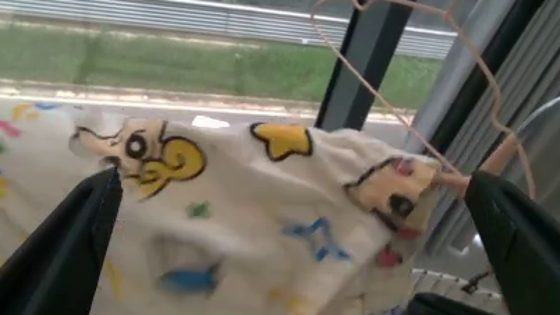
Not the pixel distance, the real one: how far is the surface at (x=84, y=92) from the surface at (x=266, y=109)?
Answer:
0.56 meters
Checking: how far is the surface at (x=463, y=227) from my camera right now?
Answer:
1.60 meters
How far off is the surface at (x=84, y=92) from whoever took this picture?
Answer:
1.32 meters
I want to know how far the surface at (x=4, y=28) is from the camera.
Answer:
1.16 meters
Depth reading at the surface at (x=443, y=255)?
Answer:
1.65 meters
